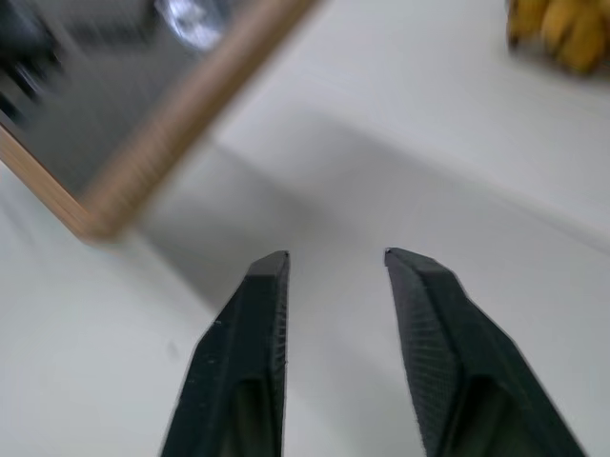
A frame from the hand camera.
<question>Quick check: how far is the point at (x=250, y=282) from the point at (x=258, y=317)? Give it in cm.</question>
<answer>0.9</answer>
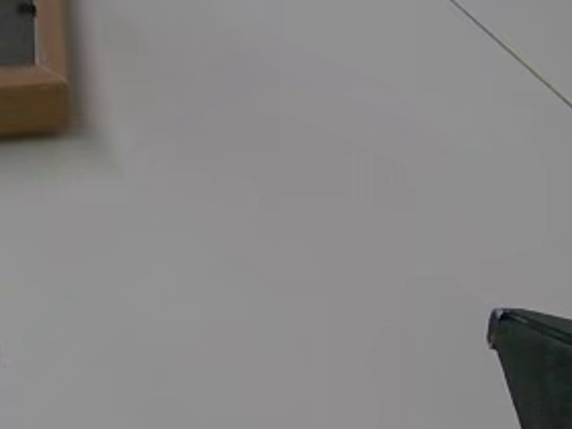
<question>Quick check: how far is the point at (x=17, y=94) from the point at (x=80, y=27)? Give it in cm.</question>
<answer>6.0</answer>
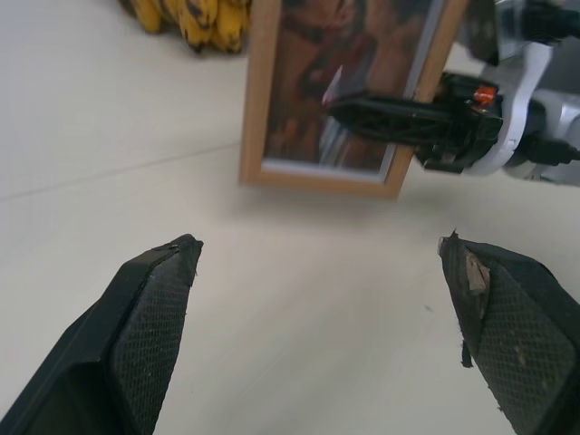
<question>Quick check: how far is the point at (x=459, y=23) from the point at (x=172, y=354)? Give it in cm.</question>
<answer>22.3</answer>
